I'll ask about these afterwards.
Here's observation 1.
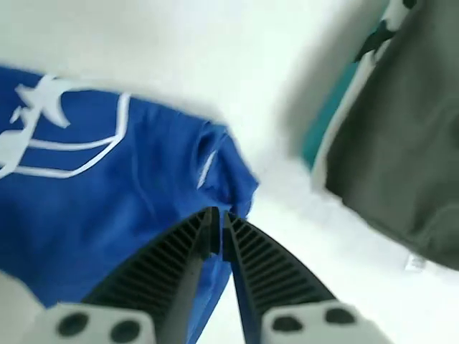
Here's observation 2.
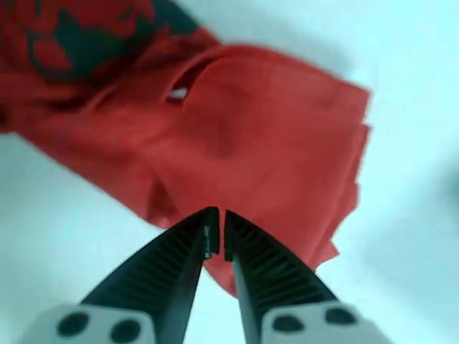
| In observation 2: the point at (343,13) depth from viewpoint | 15 centimeters. |
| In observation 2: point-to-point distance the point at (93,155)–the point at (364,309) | 19 centimeters. |
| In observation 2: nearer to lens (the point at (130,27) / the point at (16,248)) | The point at (130,27). |
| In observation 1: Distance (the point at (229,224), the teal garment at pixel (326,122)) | 12 centimeters. |
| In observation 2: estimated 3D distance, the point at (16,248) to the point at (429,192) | 24 centimeters. |
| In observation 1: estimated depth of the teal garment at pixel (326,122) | 21 centimeters. |
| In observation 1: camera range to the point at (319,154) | 20 centimeters. |
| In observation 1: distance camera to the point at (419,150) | 18 centimeters. |
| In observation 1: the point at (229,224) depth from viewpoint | 12 centimeters. |
